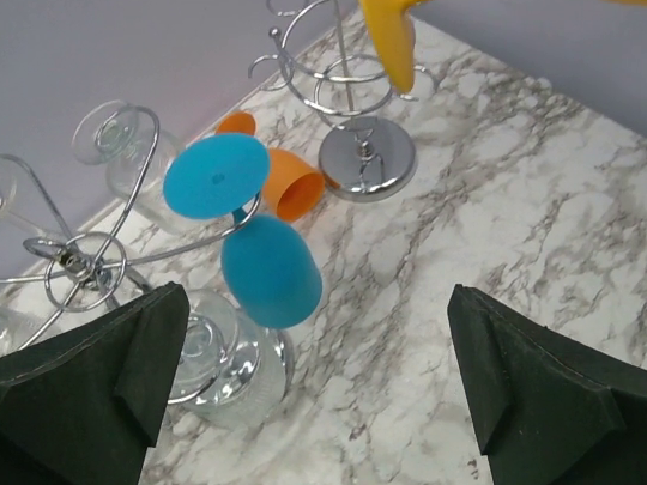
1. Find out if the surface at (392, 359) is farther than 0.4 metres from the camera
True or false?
True
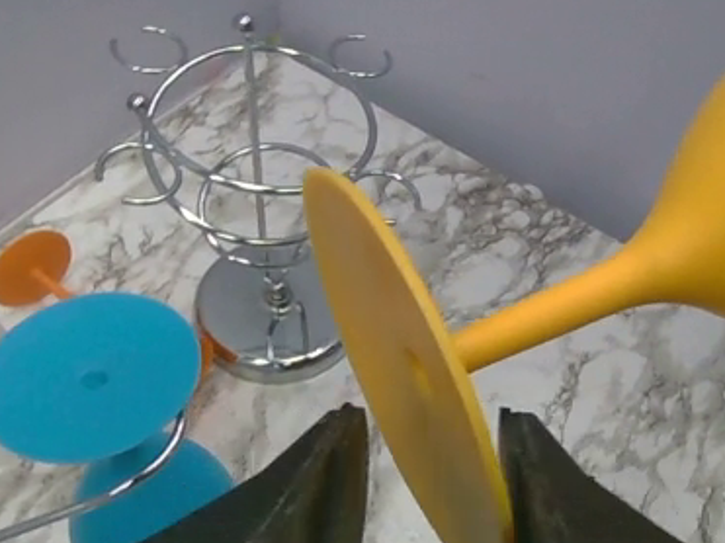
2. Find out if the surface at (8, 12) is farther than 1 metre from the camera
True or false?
False
